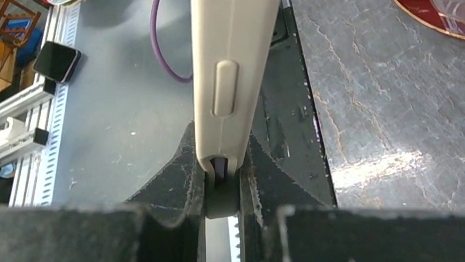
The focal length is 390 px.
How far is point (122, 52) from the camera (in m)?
0.714
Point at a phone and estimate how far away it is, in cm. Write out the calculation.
Position in the image: (56, 62)
Edges: (48, 78), (64, 45)
Apparent size = sqrt((64 - 48)**2 + (78 - 45)**2) = 37 px
Real size ~ 7.4 cm
Depth = focal length * real size / apparent size = 390 * 7.4 / 37 = 78.0 cm
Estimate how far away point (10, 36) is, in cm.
269.0
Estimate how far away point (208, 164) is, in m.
0.100
